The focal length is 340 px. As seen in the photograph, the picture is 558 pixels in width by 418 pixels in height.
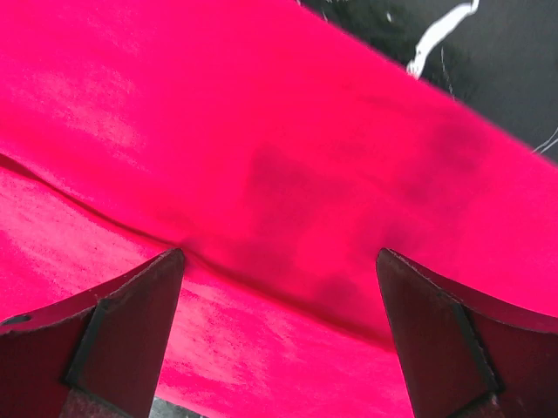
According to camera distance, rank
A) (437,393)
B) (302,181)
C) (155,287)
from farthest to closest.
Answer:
(302,181) → (155,287) → (437,393)

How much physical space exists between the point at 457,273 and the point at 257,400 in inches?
5.06

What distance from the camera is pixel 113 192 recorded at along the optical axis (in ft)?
0.490

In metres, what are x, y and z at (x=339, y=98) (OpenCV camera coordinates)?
(0.023, -0.046, 0.137)

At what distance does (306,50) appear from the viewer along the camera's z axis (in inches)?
5.14

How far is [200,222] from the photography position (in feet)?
0.504

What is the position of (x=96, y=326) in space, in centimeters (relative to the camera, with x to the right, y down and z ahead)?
(-4.5, 2.7, 8.2)

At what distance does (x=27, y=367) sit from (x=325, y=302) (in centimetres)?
12.8

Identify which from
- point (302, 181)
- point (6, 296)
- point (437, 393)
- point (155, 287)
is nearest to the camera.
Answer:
point (437, 393)

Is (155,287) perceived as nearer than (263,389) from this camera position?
Yes

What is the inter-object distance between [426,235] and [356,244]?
33 millimetres

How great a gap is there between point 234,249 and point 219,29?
0.092 meters

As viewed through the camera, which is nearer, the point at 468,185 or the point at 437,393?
the point at 437,393

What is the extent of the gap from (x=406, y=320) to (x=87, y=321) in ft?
0.316

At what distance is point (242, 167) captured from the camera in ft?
0.473

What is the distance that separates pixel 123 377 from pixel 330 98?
4.71 inches

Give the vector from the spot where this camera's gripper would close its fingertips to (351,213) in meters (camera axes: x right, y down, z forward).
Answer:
(0.033, -0.019, 0.003)

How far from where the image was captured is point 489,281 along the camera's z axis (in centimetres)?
16.4

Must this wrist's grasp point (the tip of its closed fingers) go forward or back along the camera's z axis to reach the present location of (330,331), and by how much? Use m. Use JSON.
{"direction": "forward", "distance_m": 0.025}

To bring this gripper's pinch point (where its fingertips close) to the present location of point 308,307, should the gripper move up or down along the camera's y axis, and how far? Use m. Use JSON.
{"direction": "down", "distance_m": 0.028}

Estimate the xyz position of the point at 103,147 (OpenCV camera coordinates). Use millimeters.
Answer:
(-75, -27, 142)

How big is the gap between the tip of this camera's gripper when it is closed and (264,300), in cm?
3.1

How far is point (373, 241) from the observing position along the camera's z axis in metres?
0.157

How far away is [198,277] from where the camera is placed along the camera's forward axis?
0.536ft

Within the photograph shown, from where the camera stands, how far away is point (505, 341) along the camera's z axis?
0.065 meters

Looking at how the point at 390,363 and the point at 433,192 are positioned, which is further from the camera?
the point at 390,363

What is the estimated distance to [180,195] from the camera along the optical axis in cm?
14.9
